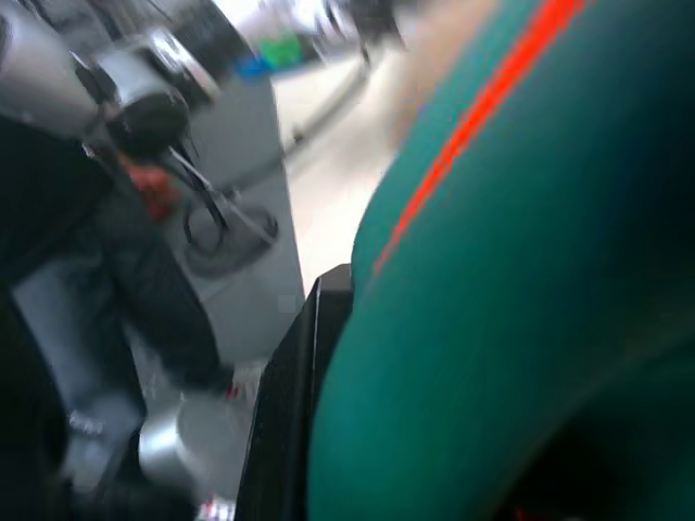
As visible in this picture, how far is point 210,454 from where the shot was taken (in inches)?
13.57

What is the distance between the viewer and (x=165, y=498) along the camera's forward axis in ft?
1.07

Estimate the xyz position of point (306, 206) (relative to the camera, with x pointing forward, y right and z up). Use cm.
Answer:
(36.8, -3.0, 4.6)

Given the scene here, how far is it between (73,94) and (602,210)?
344 mm

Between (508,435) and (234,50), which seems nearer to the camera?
(508,435)

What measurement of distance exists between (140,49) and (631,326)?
1.173ft

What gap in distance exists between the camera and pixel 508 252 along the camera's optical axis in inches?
1.75

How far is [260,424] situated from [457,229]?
41 mm

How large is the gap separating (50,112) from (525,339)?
0.34 m

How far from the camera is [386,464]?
5.1 cm

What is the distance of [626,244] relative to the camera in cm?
4.7

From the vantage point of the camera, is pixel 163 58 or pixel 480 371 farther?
pixel 163 58

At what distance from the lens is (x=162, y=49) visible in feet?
1.02

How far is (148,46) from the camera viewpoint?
0.31 metres

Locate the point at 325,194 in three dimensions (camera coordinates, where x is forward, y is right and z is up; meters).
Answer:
(0.367, -0.014, 0.056)

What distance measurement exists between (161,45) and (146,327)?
0.64 m

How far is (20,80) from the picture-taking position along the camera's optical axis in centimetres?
26.9

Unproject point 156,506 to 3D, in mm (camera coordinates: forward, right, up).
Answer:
(312, -137, -182)

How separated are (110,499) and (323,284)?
1.187ft

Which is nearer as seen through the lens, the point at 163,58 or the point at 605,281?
the point at 605,281

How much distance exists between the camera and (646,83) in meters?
0.04
